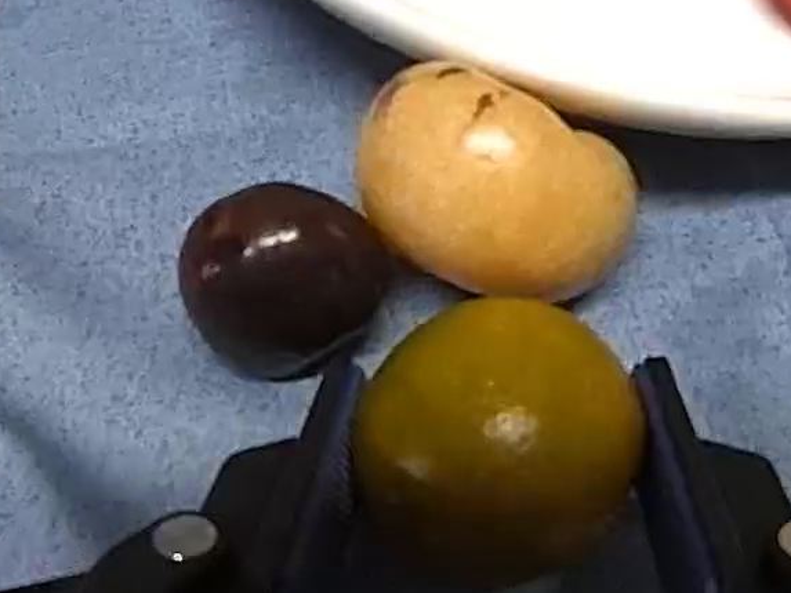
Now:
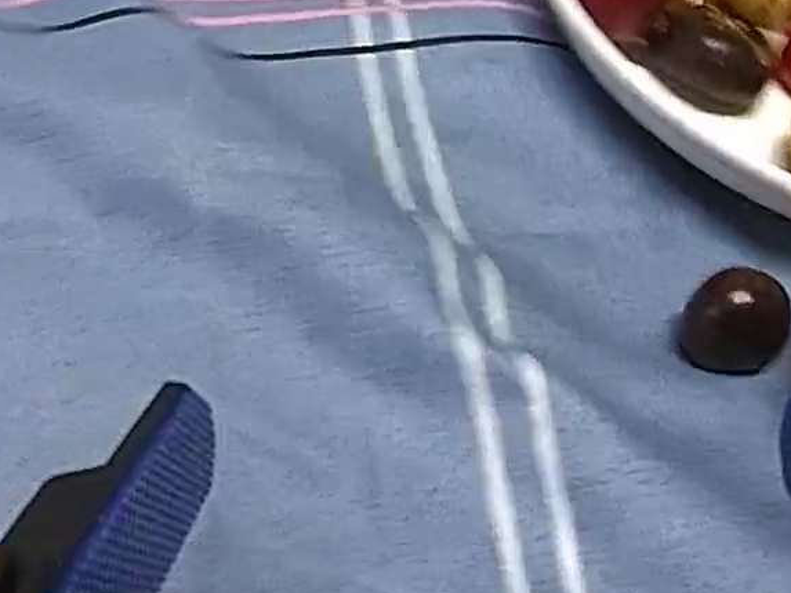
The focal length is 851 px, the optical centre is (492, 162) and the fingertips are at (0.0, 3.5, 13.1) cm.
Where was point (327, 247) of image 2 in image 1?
out of view
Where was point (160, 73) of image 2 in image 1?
out of view
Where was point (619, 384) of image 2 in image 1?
[81, 408]
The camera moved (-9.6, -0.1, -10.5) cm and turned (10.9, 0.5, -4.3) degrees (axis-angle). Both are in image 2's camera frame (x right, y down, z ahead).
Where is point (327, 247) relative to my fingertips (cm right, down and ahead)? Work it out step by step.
In image 1: out of view, so can't triangulate
Depth ≈ 21.8 cm
Right of the camera = (x - centre x) × depth / focal length = (327 - 492) × 21.8 / 851 = -4.2 cm
Down from the camera = (y - centre y) × depth / focal length = (247 - 162) × 21.8 / 851 = 2.2 cm
From the fingertips = (right, down, depth) - fingertips = (-4.2, 2.2, 21.8) - (0.0, 3.5, 13.1) = (-4.2, -1.3, 8.7) cm
Would the fingertips close on that exact spot? no
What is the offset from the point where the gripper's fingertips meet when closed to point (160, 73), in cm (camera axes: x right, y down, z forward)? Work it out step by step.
In image 1: out of view, so can't triangulate
Depth ≈ 24.9 cm
Right of the camera ≈ -10.3 cm
Down from the camera ≈ -2.8 cm
From the fingertips = (right, down, depth) - fingertips = (-10.3, -2.8, 24.9) - (0.0, 3.5, 13.1) = (-10.3, -6.3, 11.8) cm
Would the fingertips close on that exact spot? no
